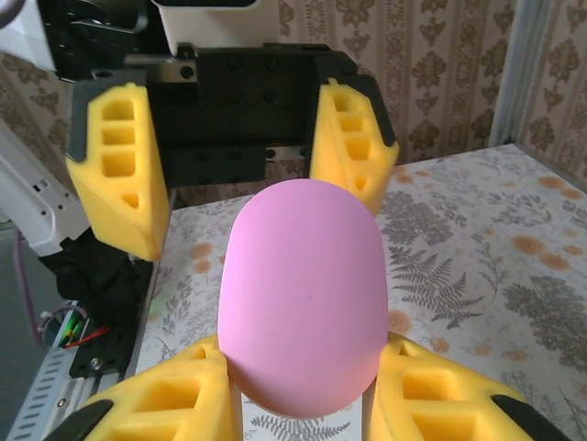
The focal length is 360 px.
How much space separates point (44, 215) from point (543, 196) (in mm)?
708

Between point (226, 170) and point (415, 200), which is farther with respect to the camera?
point (415, 200)

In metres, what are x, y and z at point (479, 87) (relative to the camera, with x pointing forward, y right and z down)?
(0.728, 0.376, -0.271)

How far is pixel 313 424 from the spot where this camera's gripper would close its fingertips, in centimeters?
31.4

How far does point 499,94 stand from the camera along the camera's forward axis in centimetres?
74.0

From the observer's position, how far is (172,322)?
19.13 inches

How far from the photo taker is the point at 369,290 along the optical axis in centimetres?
8.4

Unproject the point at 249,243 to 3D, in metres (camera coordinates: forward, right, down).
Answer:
(0.088, -0.011, 0.006)

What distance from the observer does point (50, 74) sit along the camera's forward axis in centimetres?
60.0

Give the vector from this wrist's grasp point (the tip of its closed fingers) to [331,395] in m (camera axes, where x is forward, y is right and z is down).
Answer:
(-0.017, 0.006, 0.002)

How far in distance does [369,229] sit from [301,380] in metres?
0.040

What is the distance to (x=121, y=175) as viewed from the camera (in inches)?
4.81

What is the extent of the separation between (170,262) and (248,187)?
0.262 meters

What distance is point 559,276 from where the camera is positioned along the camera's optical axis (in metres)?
0.456

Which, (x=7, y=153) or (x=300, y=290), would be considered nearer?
(x=300, y=290)

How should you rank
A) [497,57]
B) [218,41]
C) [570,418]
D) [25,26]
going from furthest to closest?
[497,57]
[570,418]
[25,26]
[218,41]

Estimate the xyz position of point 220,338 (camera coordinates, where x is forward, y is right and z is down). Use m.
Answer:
(0.080, -0.017, 0.026)

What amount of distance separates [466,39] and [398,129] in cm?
20.1

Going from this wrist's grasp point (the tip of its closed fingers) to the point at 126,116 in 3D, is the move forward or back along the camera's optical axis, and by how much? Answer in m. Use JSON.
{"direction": "forward", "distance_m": 0.040}

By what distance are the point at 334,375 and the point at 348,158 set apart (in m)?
0.081

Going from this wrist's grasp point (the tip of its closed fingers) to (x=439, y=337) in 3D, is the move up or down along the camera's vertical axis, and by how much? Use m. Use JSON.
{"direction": "down", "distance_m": 0.100}

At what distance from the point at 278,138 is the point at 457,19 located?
0.641m

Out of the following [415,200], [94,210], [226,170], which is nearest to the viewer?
[94,210]

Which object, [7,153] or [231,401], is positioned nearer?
[231,401]

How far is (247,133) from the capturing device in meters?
0.178

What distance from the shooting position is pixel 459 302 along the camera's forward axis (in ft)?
1.462

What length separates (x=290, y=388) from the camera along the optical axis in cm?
7.5
